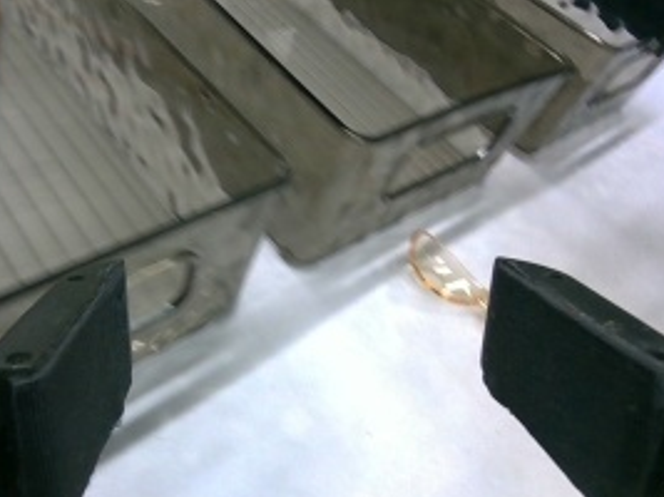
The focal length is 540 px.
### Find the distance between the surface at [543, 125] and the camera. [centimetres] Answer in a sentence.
The depth of the surface at [543, 125] is 34.1 centimeters.

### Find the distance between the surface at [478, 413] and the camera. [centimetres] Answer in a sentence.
The depth of the surface at [478, 413] is 22.5 centimeters.

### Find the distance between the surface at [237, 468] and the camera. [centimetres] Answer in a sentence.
The depth of the surface at [237, 468] is 17.8 centimeters.

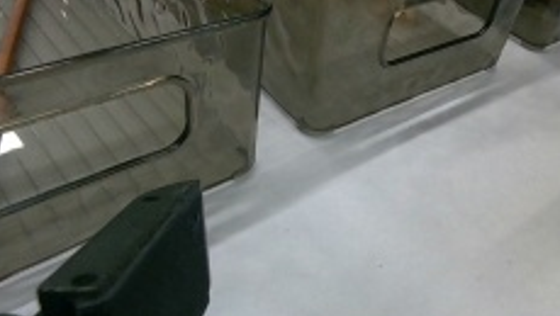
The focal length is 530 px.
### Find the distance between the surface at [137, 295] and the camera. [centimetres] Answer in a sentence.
The depth of the surface at [137, 295] is 7.3 centimeters.

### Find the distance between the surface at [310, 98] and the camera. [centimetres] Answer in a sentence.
The depth of the surface at [310, 98] is 24.0 centimeters.

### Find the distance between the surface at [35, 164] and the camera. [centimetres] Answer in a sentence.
The depth of the surface at [35, 164] is 22.7 centimeters.

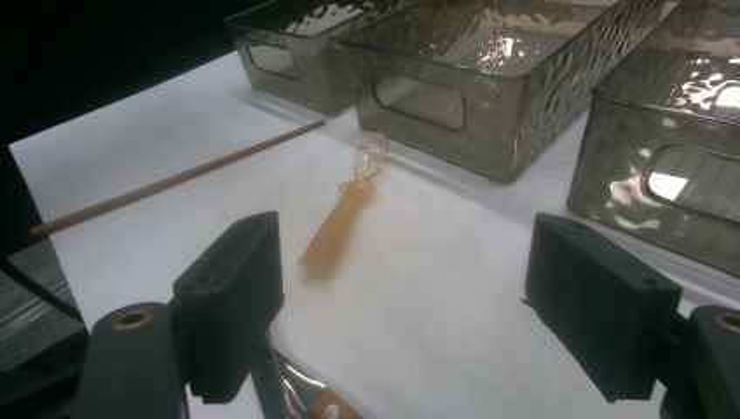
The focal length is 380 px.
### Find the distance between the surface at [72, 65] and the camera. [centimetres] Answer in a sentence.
The depth of the surface at [72, 65] is 89.3 centimeters.

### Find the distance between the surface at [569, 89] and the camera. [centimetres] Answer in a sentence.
The depth of the surface at [569, 89] is 25.8 centimeters.

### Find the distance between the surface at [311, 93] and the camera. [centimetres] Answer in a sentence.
The depth of the surface at [311, 93] is 35.9 centimeters.

